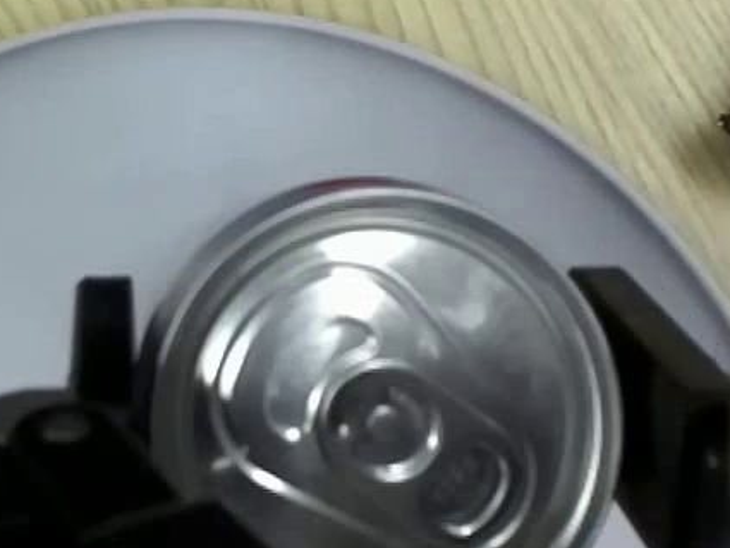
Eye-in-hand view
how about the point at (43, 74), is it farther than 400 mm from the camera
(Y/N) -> N
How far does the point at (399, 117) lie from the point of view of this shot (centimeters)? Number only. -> 29
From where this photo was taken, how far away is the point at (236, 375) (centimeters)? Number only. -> 16
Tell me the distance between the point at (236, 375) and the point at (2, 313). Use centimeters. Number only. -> 15
